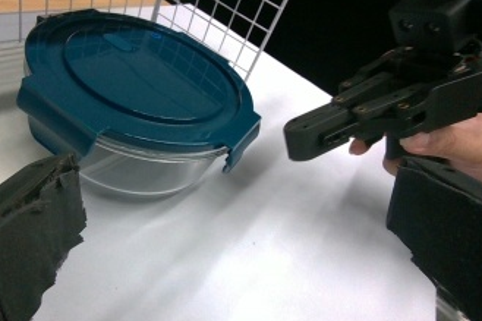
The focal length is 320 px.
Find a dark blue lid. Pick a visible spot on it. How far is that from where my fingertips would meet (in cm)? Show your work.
Where the fingertips would meet: pixel (232, 176), depth ≈ 11.4 cm
Dark blue lid: pixel (126, 84), depth ≈ 19.4 cm
Forward = object depth - fingertip depth = 19.4 - 11.4 = 8.0 cm
Right of the fingertips ≈ -5.7 cm
Down from the fingertips ≈ -5.1 cm
Distance = sqrt(forward^2 + right^2 + down^2) = sqrt(8.0^2 + (-5.7)^2 + (-5.1)^2) = 11.1 cm
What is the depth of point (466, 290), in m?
0.068
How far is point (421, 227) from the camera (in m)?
0.078
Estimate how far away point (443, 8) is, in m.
0.186
